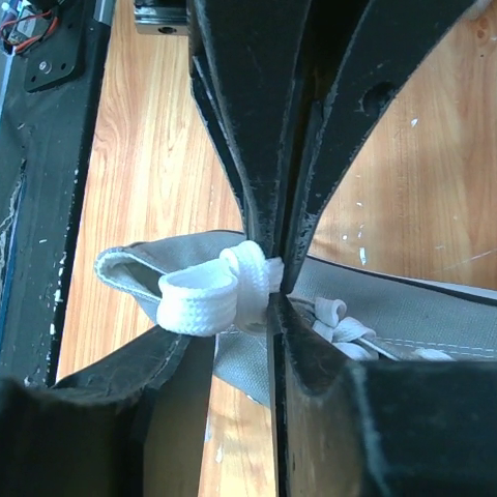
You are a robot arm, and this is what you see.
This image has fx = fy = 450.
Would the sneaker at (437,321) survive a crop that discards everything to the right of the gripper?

no

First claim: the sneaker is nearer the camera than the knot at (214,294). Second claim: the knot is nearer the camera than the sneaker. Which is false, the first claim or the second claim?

the first claim

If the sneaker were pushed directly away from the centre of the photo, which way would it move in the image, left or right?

right

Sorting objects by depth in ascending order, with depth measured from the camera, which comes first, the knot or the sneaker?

the knot

